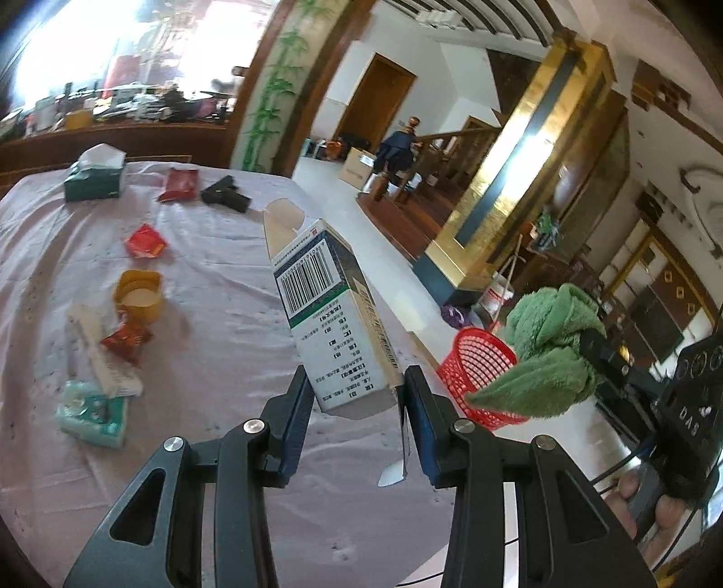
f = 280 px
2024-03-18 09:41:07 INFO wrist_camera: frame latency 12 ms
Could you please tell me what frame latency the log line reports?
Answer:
The log line reports a frame latency of 12 ms.
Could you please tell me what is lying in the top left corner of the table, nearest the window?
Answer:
It is a green tissue box with a white tissue sticking out of the top.
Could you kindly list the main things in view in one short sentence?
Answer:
In view are a cloth-covered table with small packets and a yellow ring-shaped item, a printed carton, a tissue box, a red basket, a green cloth, a staircase and a gold-coloured pillar.
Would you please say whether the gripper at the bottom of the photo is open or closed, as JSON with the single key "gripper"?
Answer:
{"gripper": "open"}
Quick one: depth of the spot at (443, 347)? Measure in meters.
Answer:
approx. 1.82 metres
